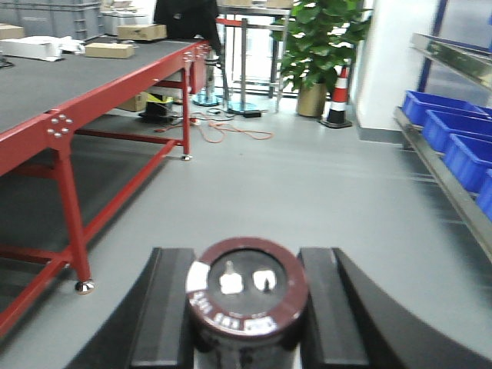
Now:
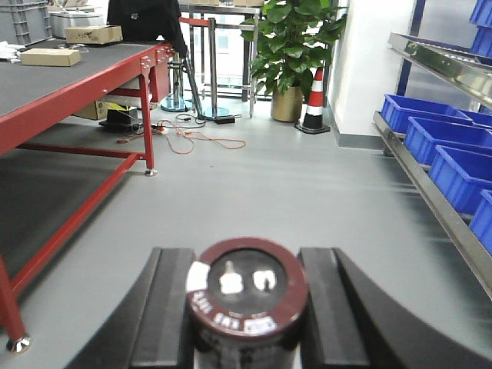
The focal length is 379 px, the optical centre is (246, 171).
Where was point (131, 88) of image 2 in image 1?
[174, 80]
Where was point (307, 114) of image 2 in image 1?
[330, 109]
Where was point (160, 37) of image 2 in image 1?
[197, 36]
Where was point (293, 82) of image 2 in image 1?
[318, 79]
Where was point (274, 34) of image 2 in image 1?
[303, 34]
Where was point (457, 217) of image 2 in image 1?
[466, 194]
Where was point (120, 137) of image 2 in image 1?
[157, 127]
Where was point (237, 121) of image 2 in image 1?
[264, 115]
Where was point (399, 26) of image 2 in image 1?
[421, 27]
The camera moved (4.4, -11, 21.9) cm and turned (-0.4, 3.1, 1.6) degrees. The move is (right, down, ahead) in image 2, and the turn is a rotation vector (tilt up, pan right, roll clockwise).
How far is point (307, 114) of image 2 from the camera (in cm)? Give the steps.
Same point in image 1: (330, 109)
Lens distortion: small
Without the rotation = (330, 109) rotated by (0.4, -3.1, -1.6) degrees = (307, 105)
Parallax in y = 105 - 114 = -9 px, too small to triangulate
Depth ≈ 315.5 cm
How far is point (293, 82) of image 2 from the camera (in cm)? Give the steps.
Same point in image 1: (318, 79)
Lens distortion: small
Without the rotation = (318, 79) rotated by (0.4, -3.1, -1.6) degrees = (294, 75)
Parallax in y = 75 - 82 = -7 px, too small to triangulate
Depth ≈ 319.4 cm
